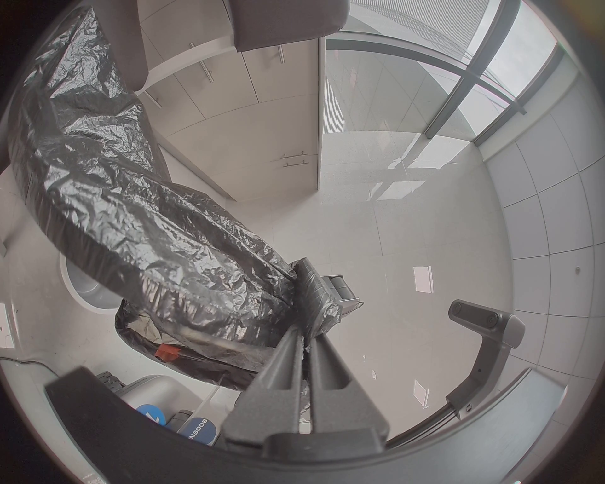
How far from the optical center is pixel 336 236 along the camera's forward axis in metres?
1.180

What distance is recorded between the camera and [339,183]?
124.1cm

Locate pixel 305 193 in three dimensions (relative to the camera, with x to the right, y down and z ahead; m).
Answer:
(0.021, -0.386, 1.252)

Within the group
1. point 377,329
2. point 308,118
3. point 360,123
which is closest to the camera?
point 308,118

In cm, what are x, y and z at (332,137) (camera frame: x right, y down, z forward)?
(27.1, -95.2, 132.1)

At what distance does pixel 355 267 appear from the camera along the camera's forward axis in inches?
44.65

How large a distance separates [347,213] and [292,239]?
451 mm

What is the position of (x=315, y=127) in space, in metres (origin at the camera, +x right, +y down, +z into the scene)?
(0.058, -0.511, 0.639)

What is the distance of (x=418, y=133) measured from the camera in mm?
1273

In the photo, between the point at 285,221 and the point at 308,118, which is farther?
the point at 285,221

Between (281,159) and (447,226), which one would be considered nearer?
(281,159)

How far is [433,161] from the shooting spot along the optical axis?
1.209m

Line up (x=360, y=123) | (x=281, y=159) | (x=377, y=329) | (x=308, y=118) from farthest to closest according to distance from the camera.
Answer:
1. (x=360, y=123)
2. (x=377, y=329)
3. (x=281, y=159)
4. (x=308, y=118)

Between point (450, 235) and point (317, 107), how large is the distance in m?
1.402

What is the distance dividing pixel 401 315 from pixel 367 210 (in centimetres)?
83.7

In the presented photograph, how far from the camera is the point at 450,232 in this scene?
1096 mm

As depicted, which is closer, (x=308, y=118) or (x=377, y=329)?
(x=308, y=118)

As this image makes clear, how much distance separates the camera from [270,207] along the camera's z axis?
1.256 m

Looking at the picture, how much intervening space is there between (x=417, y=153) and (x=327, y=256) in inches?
51.60

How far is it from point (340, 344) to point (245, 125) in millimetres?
1412

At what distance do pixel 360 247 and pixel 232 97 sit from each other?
3.687 ft

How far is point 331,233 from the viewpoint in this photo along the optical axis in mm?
1186

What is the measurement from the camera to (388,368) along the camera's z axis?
38.76 inches
